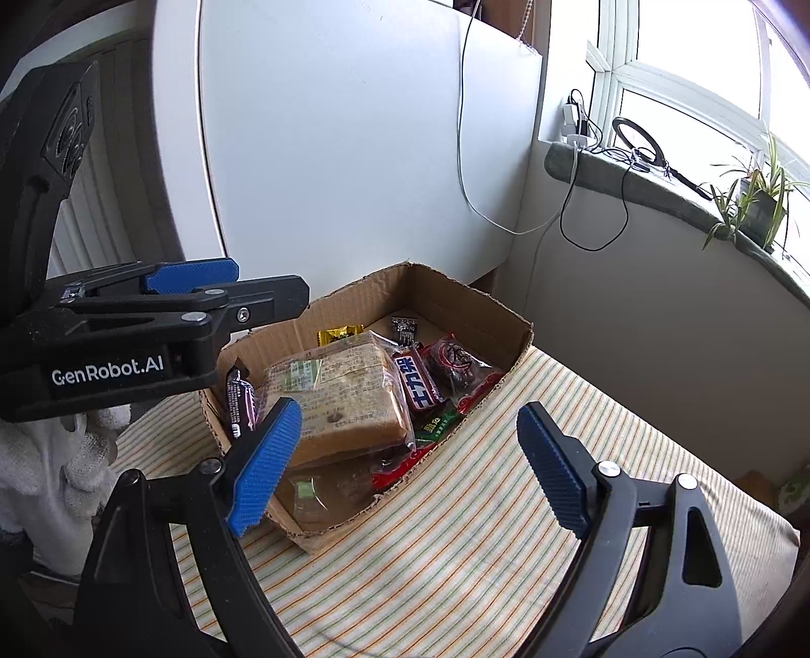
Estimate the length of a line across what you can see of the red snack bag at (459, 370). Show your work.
Real span: about 6.4 cm
Endpoints: (433, 343), (484, 395)
Apparent span = sqrt((484 - 433)^2 + (395 - 343)^2) = 73 px
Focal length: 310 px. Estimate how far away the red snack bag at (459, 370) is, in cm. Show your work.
Distance = focal length * real span / apparent span = 310 * 6.4 / 73 = 27.2 cm
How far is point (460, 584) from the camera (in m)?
0.152
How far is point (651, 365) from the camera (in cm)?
53.2
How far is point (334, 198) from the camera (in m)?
0.314
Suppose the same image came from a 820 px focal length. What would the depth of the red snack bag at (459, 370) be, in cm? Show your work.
Distance = focal length * real span / apparent span = 820 * 6.4 / 73 = 71.9 cm
